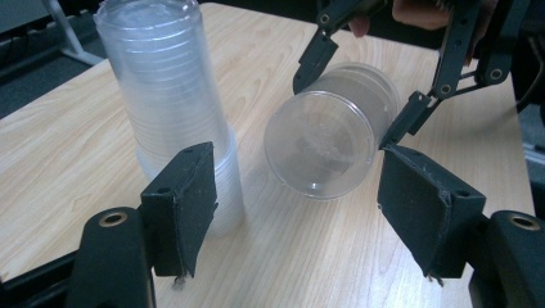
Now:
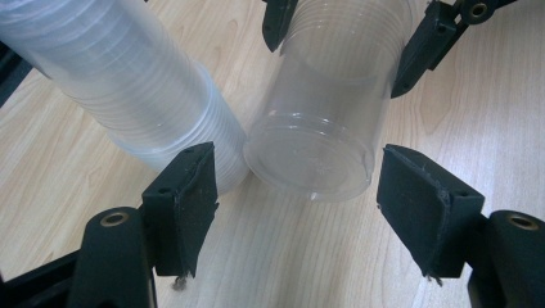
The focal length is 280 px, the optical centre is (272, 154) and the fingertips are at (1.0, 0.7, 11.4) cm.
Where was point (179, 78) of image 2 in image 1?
[214, 118]
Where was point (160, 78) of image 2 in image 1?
[200, 112]
